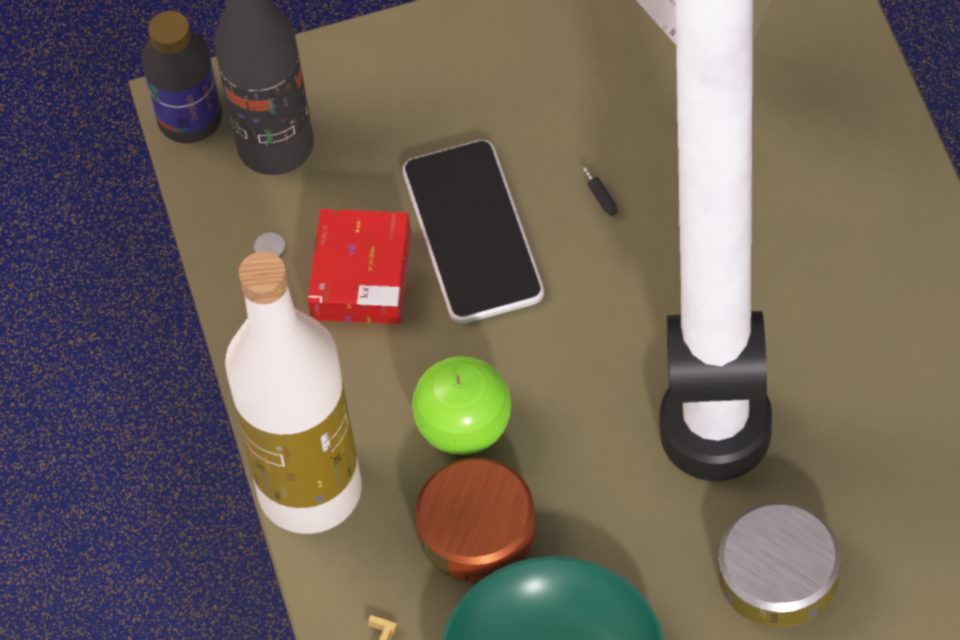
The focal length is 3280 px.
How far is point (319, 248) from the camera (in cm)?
244.6
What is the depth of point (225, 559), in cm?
328.4
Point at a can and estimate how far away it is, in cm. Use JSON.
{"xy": [779, 565], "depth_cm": 228.4}
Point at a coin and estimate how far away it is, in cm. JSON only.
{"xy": [270, 244], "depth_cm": 248.1}
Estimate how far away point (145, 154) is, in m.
3.536
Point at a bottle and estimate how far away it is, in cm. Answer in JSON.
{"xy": [291, 406], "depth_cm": 219.7}
